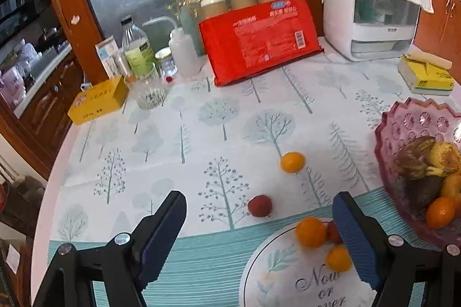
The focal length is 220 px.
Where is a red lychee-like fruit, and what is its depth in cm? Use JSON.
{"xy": [259, 206], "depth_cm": 27.9}
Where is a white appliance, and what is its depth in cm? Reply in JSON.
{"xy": [370, 11], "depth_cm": 41.0}
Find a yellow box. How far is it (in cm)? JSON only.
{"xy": [97, 101], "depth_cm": 46.8}
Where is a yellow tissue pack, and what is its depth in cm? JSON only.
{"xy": [426, 74], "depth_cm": 39.1}
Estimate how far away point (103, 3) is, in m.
0.443
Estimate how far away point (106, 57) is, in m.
0.514
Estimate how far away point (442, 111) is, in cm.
30.3
